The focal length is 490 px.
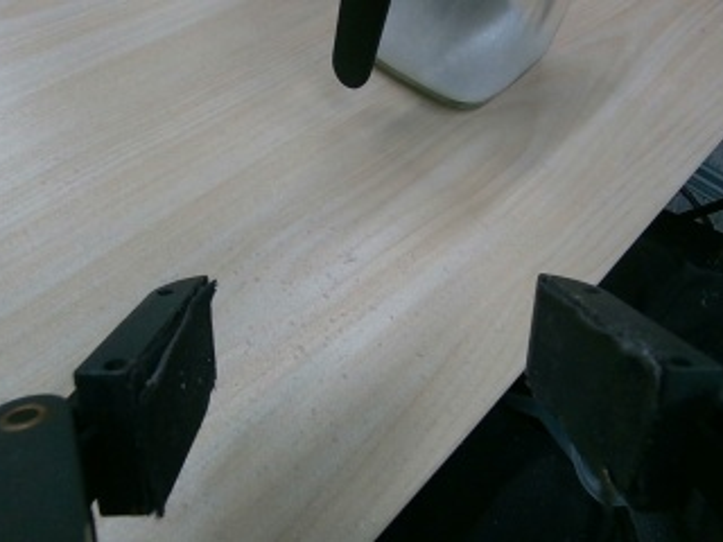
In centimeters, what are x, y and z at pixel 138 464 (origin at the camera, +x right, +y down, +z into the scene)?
(-3.0, 2.6, 6.4)

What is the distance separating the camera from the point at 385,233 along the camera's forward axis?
0.161 m

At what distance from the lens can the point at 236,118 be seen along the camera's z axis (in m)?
0.181

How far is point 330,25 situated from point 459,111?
7.3cm

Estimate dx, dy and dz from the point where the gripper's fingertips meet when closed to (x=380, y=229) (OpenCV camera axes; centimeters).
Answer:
(0.3, -2.1, 4.8)

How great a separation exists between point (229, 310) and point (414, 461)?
0.065 metres

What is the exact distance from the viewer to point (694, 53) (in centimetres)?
24.0

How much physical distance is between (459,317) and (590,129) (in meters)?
0.108

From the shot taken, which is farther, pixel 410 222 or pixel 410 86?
pixel 410 86

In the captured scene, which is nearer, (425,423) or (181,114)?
(425,423)

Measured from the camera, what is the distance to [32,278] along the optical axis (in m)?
0.137

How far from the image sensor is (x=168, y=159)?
167 mm

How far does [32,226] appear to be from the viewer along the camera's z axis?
0.480 ft

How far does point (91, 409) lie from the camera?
0.063m

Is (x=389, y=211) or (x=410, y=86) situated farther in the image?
(x=410, y=86)

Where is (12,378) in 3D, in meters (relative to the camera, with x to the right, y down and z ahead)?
(-0.091, 0.028, 0.122)

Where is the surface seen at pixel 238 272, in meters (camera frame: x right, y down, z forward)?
(-0.037, 0.000, 0.147)

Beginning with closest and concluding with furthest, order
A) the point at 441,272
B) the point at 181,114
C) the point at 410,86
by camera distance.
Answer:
the point at 441,272 < the point at 181,114 < the point at 410,86

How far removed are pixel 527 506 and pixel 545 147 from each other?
14.5 centimetres

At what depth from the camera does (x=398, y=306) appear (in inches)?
5.83

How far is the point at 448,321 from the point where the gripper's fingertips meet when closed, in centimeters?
4.1

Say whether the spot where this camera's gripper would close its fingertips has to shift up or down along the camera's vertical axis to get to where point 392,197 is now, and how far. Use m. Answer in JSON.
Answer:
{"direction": "up", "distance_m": 0.033}

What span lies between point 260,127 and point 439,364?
0.107m

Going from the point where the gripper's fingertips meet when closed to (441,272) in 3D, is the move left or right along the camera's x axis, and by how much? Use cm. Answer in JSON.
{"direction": "right", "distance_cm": 2.2}

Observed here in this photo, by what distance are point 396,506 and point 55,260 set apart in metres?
0.119

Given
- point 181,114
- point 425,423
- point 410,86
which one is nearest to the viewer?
point 425,423

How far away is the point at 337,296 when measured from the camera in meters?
0.147
